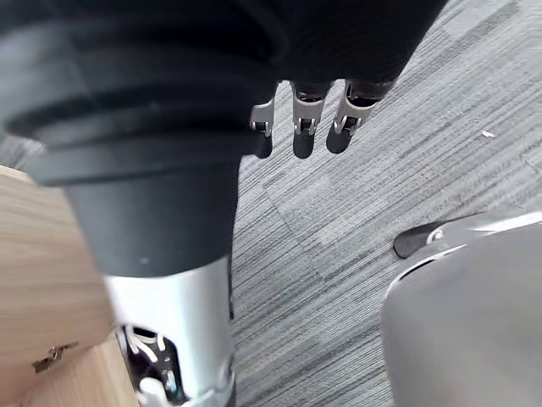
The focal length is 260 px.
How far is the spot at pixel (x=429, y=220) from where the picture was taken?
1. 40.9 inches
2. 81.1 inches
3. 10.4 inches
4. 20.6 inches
4
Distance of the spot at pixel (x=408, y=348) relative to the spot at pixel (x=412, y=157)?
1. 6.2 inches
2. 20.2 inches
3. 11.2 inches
2
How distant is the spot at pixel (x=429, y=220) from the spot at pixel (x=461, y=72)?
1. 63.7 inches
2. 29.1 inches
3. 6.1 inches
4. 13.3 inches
4
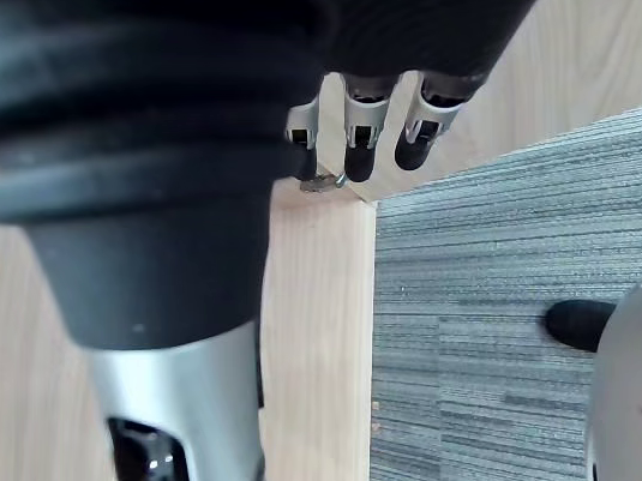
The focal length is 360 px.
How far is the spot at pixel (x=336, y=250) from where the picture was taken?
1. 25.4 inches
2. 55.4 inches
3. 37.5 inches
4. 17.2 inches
1
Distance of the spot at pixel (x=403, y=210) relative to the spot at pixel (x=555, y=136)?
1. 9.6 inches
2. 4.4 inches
1
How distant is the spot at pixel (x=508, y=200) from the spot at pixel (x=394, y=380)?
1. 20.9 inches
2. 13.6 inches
2
